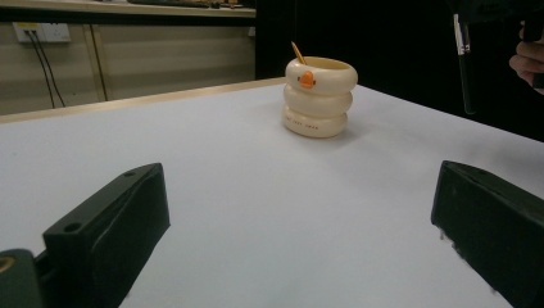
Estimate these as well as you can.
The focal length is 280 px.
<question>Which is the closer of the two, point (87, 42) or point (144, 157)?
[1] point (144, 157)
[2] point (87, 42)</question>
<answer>1</answer>
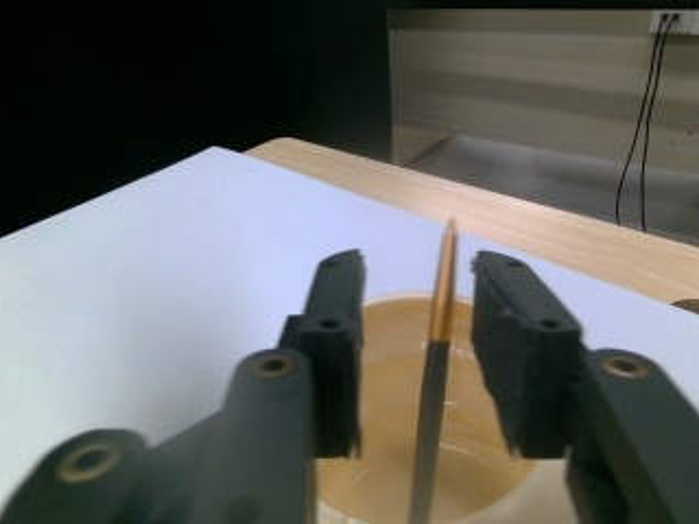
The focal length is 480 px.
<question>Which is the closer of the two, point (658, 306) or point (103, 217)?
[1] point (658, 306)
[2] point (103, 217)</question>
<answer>1</answer>
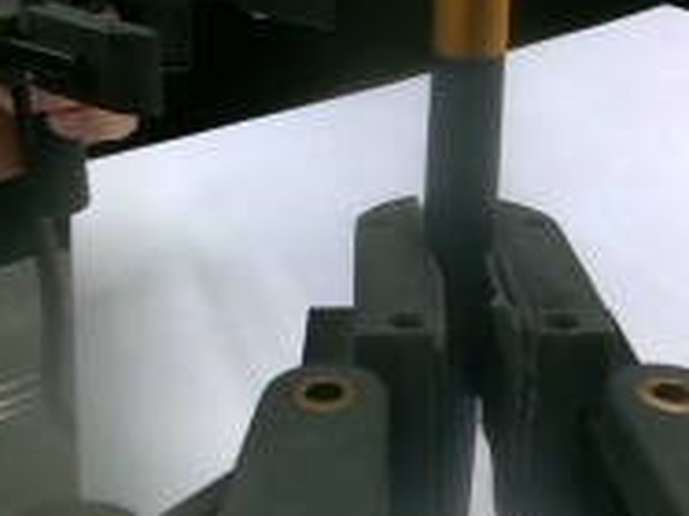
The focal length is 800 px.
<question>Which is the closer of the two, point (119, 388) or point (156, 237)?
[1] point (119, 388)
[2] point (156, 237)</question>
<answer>1</answer>
